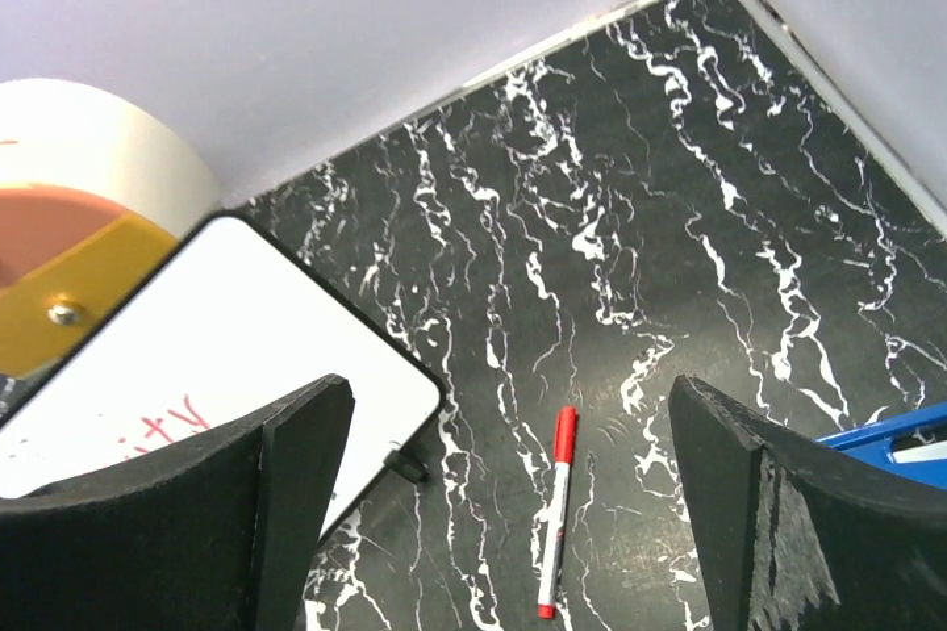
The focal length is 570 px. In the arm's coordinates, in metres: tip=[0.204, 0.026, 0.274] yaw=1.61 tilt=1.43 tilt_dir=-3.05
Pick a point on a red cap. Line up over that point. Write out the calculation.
Red cap: pixel (566, 421)
Spot straight below the gripper: (669, 551)
Error right in the image ≈ -0.060 m
Error up in the image ≈ 0.093 m
Image right, in the arm's axes = (cos(yaw), sin(yaw)) = (cos(1.61), sin(1.61)) = (-0.039, 0.999)
Image up, in the arm's axes = (-sin(yaw), cos(yaw)) = (-0.999, -0.039)
Move = error right × image right + error up × image up = -0.060 × (-0.039, 0.999) + 0.093 × (-0.999, -0.039) = (-0.091, -0.064) m
New position = tip + move = (0.204, 0.026) + (-0.091, -0.064) = (0.113, -0.038) m
Length of the move = √((-0.091)² + (-0.064)²) = 0.111 m
Lined up before the move (within 0.02 m)? 0.111 ≥ 0.02, so no
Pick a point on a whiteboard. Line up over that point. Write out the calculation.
Whiteboard: pixel (232, 329)
Spot straight below the gripper: (669, 551)
Error right in the image ≈ -0.249 m
Error up in the image ≈ 0.135 m
Image right, in the arm's axes = (cos(yaw), sin(yaw)) = (cos(1.61), sin(1.61)) = (-0.039, 0.999)
Image up, in the arm's axes = (-sin(yaw), cos(yaw)) = (-0.999, -0.039)
Move = error right × image right + error up × image up = -0.249 × (-0.039, 0.999) + 0.135 × (-0.999, -0.039) = (-0.125, -0.254) m
New position = tip + move = (0.204, 0.026) + (-0.125, -0.254) = (0.079, -0.228) m
Length of the move = √((-0.125)² + (-0.254)²) = 0.283 m
Lined up before the move (within 0.02 m)? 0.283 ≥ 0.02, so no
